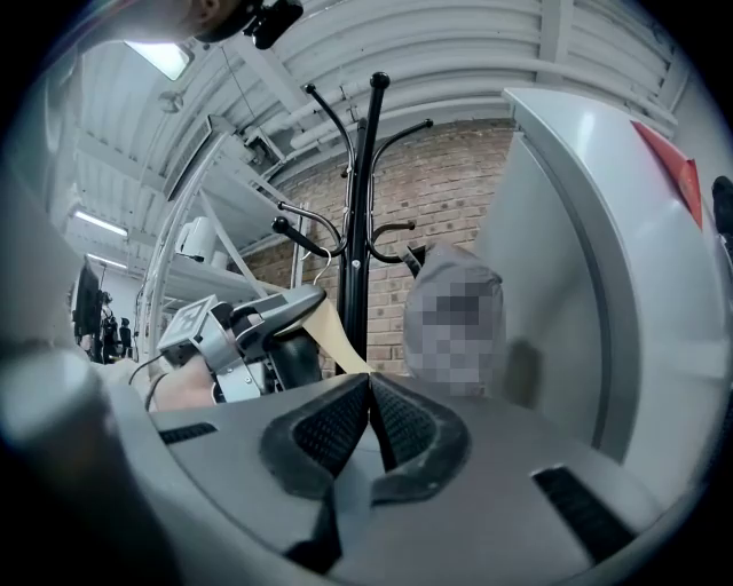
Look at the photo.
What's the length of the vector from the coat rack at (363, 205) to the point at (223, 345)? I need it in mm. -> Close to 259 millimeters.
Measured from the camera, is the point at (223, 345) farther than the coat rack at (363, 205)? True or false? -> false
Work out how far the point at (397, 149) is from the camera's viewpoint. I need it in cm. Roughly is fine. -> I'd estimate 92 centimeters.
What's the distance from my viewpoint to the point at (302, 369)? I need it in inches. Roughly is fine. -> About 7 inches from the camera.
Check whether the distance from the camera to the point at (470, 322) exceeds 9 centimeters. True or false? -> true
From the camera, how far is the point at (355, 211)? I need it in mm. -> About 269 millimeters from the camera.
